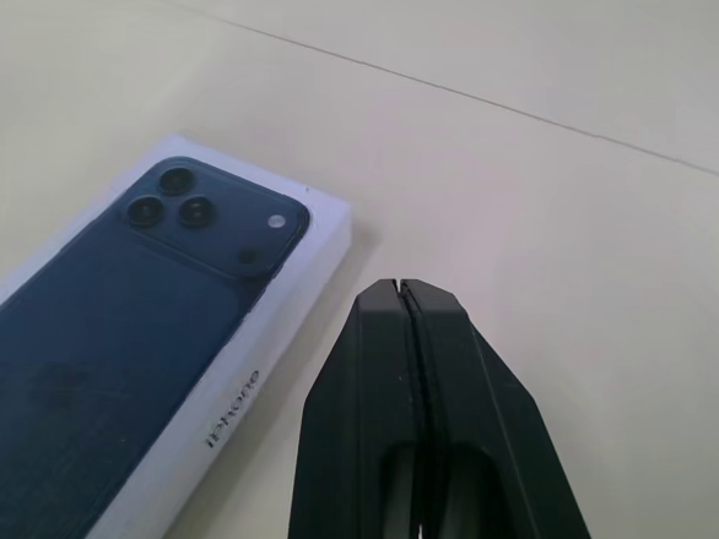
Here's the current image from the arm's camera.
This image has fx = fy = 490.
> distance from camera to the spot at pixel (195, 289) in inches? Tell me briefly.
Maybe 6.1 inches.
> Depth reading at the spot at pixel (400, 331) in inches? Tell me briefly.
2.8 inches, roughly.
> How far from the camera would you say the spot at pixel (394, 324) is in inches? Tell me briefly.
2.9 inches from the camera.
> For this image, determine the depth of the spot at pixel (336, 69). [inches] Answer in a sentence.
Its depth is about 10.9 inches.
> What's the camera's distance to the spot at pixel (236, 474) in inches? Tell me briefly.
Depth: 5.6 inches.
